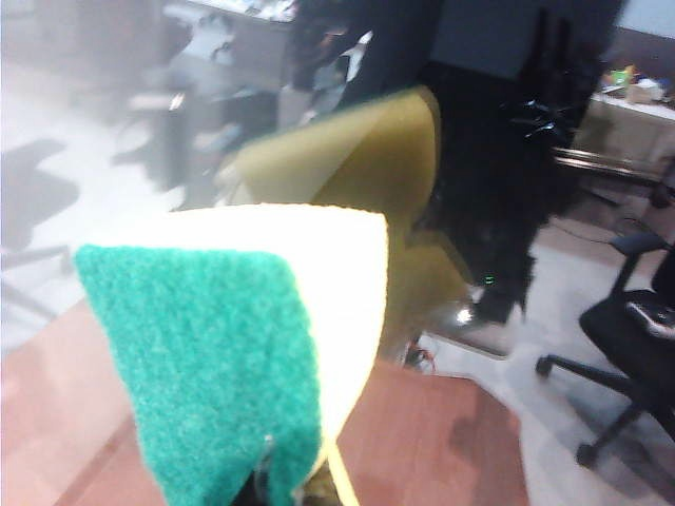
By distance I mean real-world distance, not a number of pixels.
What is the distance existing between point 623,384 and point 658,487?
0.342 metres

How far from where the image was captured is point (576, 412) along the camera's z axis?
1.783 meters

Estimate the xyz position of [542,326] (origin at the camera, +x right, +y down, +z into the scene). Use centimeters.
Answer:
(90.9, 34.2, 219.8)

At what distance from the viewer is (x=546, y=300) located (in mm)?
2387

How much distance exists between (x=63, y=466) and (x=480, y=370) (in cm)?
158.3

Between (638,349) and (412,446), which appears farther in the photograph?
(638,349)

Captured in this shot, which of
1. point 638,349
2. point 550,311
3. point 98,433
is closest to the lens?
point 98,433

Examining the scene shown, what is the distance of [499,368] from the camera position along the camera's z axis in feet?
6.270

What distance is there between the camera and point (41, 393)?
2.106 feet

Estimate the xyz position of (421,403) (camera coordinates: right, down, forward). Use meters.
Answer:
(0.122, 0.239, 0.756)

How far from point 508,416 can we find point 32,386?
2.294 feet

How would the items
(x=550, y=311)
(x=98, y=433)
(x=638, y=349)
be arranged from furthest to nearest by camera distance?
(x=550, y=311), (x=638, y=349), (x=98, y=433)

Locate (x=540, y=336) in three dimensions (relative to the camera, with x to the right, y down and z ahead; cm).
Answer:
(87.2, 37.8, 213.3)

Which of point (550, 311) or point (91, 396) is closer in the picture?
point (91, 396)

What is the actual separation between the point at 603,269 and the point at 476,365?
135.9 cm

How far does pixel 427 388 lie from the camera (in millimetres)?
783

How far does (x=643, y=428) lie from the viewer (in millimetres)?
1778

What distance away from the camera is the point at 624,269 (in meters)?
1.666

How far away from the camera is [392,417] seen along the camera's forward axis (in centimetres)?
72.2

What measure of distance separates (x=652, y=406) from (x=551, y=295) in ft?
3.141

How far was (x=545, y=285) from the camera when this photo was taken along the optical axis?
8.247ft

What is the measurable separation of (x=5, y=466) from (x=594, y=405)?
1886mm

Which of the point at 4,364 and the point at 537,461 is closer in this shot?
the point at 4,364
